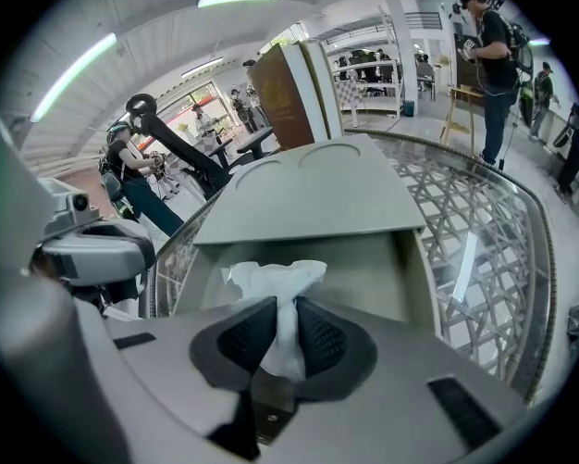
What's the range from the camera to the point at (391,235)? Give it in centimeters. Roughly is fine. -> 13 centimeters
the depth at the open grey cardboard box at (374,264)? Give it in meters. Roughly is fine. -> 0.12 meters
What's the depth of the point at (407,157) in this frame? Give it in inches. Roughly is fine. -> 8 inches
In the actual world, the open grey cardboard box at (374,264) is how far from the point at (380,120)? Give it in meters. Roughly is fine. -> 2.90 meters
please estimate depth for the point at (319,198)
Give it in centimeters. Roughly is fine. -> 12 centimeters
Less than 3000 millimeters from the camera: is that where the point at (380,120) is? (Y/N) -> Y
